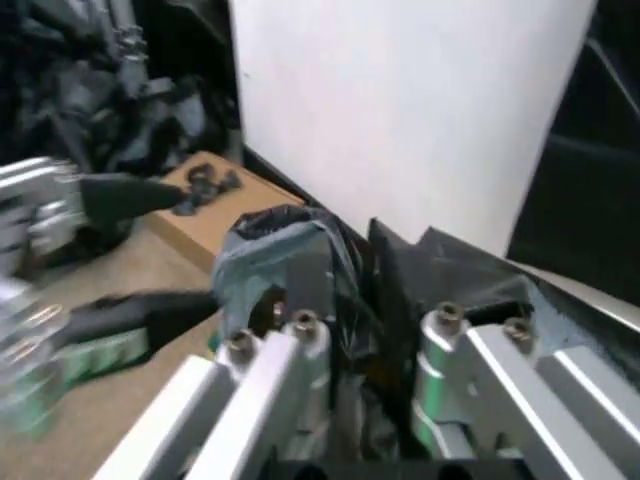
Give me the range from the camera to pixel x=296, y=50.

Somewhere near 58.0 cm.

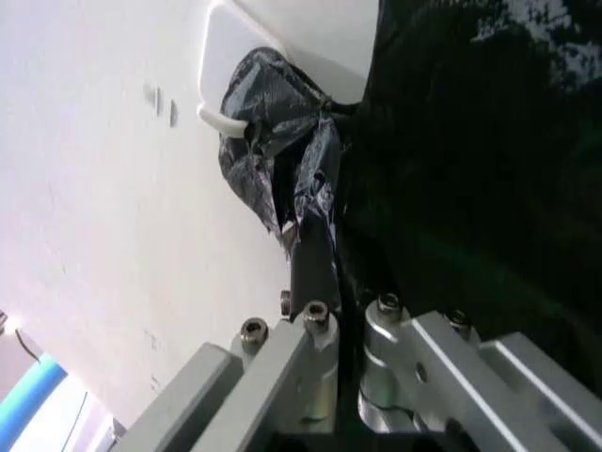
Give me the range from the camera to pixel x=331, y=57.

Somewhere near 14.6 cm.

